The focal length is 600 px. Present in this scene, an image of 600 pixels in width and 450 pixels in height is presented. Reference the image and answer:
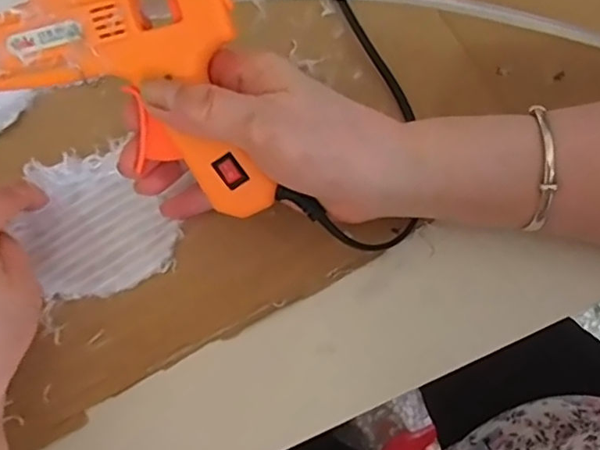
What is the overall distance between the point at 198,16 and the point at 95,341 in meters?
0.170

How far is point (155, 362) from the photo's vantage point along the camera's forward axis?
325 mm

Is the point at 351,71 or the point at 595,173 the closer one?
the point at 595,173

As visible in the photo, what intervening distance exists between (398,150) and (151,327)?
0.160 metres

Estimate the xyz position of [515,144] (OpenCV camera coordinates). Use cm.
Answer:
(10.0, -3.7, 26.5)

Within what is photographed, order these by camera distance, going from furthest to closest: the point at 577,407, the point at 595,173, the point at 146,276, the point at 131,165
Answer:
the point at 577,407 > the point at 146,276 > the point at 131,165 > the point at 595,173

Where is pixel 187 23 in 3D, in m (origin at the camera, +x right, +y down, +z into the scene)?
(-0.046, -0.086, 0.270)

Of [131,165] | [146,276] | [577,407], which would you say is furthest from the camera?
[577,407]

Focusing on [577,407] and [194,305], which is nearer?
[194,305]

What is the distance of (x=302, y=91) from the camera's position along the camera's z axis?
0.264 meters

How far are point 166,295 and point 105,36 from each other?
5.14 inches

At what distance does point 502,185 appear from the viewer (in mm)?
266

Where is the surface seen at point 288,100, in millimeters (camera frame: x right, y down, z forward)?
(-3, -53, 259)

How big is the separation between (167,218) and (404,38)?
16.6 centimetres

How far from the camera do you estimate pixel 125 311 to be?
331 millimetres

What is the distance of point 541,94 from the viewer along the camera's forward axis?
0.338 meters

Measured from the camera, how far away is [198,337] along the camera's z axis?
0.323 metres

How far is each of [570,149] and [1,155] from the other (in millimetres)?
300

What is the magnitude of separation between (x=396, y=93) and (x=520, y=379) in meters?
0.320

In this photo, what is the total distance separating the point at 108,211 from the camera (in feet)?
1.140

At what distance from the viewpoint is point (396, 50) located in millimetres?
344

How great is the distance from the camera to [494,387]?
0.531 metres

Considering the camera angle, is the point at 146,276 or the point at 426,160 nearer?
the point at 426,160
